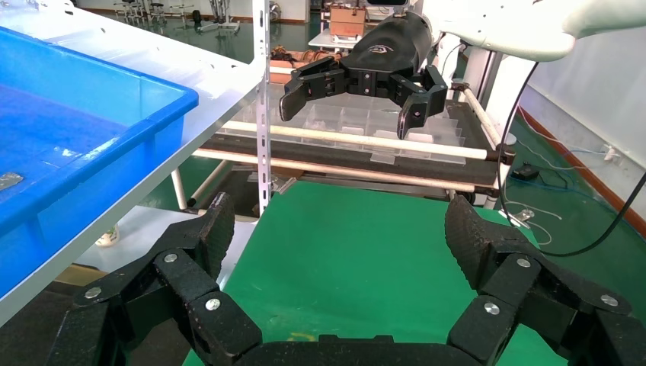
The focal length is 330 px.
Operator: the surface at (296, 143) further from lens than the surface at (574, 191)
Answer in JSON.
Robot: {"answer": false}
Operator: How far does the surface at (429, 252) lie from the point of view of this shot? [metres] Answer in JSON.
Robot: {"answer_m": 0.659}
Operator: What is the true 3D distance from the surface at (100, 30) to the surface at (228, 124)? [metres] Answer in JSON.
Robot: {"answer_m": 0.436}
Operator: How much distance separates the camera from the surface at (228, 124)? [metres] Answer in JSON.
Robot: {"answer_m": 1.033}
